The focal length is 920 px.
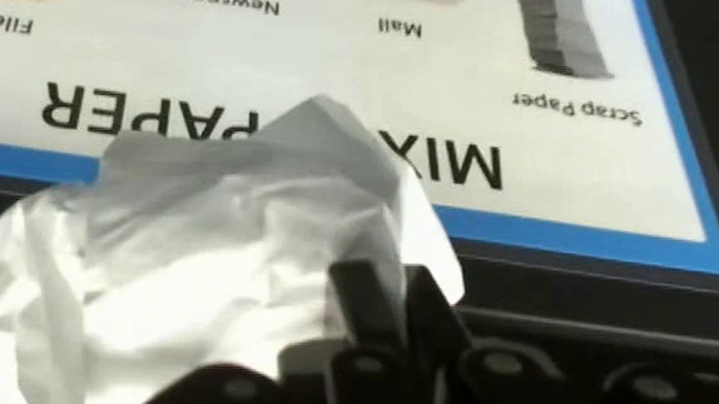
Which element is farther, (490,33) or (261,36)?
(490,33)

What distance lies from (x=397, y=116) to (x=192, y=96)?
0.069 meters

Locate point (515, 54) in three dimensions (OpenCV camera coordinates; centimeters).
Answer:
(5.5, -5.3, 34.3)

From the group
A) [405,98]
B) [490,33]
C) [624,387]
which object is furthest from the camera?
[490,33]

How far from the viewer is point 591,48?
0.356 m

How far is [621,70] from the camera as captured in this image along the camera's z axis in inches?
13.91

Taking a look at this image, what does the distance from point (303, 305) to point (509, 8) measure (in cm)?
22.5

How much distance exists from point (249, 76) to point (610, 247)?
0.413ft

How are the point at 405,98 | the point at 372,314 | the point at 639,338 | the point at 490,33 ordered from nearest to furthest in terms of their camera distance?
the point at 372,314, the point at 639,338, the point at 405,98, the point at 490,33

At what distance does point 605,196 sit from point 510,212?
1.39 inches

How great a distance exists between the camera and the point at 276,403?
11.5 cm

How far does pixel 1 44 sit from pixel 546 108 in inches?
7.29

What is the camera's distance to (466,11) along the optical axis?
35.0 centimetres

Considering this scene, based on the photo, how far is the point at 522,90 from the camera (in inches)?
13.12

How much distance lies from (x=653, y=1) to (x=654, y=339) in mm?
155

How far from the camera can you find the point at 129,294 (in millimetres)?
165

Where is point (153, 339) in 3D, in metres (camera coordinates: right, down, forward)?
(-0.038, 0.025, 0.165)

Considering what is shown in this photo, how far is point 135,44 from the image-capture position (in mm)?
297

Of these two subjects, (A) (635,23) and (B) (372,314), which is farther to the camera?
(A) (635,23)

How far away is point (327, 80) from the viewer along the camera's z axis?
1.019 ft

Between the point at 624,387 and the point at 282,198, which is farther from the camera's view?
the point at 282,198

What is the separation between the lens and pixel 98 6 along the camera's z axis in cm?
30.2

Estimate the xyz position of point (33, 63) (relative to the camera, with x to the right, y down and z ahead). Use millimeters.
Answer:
(-103, -44, 281)
